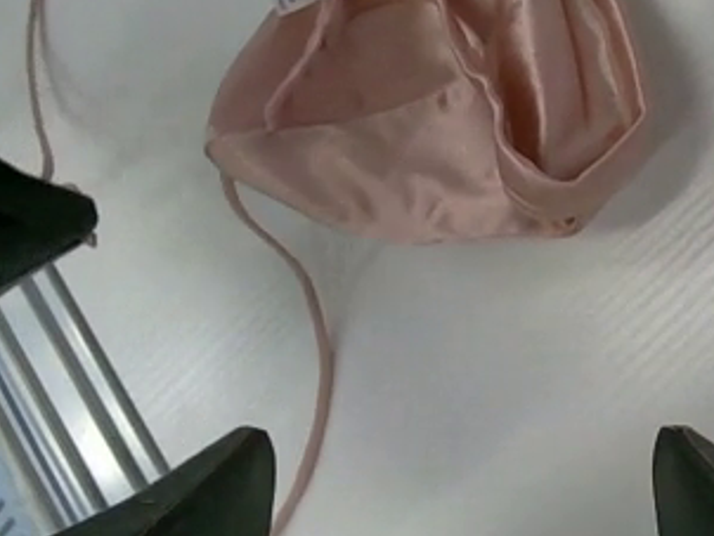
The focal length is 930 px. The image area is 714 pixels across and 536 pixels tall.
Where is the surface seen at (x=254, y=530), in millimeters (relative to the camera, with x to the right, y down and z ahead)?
(-15, 38, 136)

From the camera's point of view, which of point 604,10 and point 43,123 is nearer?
point 604,10

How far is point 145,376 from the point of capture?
0.425m

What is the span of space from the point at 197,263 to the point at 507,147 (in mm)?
186

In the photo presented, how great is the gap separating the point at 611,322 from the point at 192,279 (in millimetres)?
188

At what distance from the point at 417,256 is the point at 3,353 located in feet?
0.815

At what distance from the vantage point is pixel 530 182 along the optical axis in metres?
0.249

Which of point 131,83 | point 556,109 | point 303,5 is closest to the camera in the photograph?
point 556,109

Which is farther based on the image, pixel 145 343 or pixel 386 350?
pixel 145 343

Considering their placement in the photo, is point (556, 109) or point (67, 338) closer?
point (556, 109)

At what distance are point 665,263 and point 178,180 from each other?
0.707 feet

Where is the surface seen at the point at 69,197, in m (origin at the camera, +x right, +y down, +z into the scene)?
(-0.099, -0.024, 0.342)

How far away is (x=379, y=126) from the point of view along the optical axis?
30.9cm

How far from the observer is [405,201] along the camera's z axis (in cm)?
28.3

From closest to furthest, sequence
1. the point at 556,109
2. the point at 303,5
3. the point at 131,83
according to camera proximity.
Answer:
the point at 556,109, the point at 303,5, the point at 131,83

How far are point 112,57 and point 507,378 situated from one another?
233 millimetres

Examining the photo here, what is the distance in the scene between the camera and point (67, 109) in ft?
1.470

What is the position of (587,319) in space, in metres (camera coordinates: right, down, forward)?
(0.075, 0.017, 0.296)

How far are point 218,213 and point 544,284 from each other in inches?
5.94

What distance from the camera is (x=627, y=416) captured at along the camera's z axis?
289 mm

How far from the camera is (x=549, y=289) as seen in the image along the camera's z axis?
0.304 m

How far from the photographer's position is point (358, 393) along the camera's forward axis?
0.355m

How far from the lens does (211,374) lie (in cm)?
40.0
